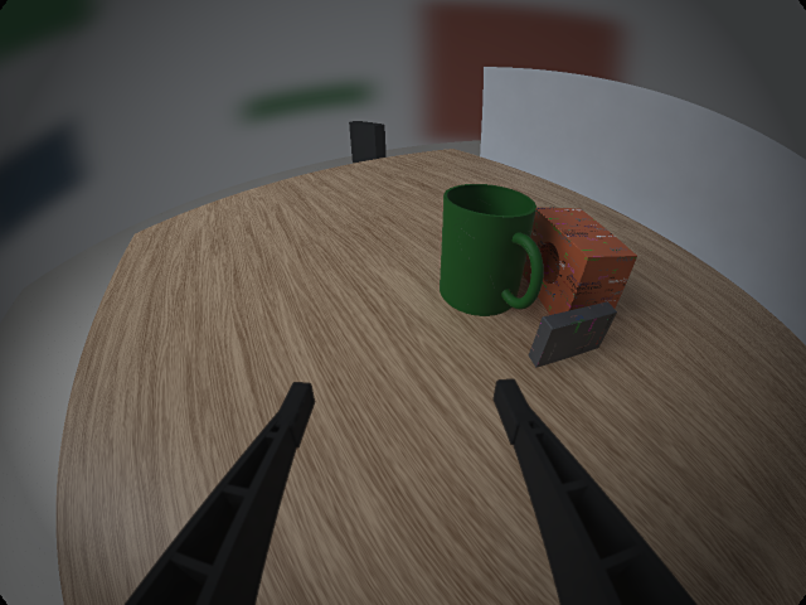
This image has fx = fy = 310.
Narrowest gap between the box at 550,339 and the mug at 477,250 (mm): 21 mm
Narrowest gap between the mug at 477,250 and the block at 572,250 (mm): 20 mm
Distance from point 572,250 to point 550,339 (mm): 82 mm
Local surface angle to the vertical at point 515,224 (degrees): 0 degrees
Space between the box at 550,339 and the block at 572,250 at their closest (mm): 14 mm
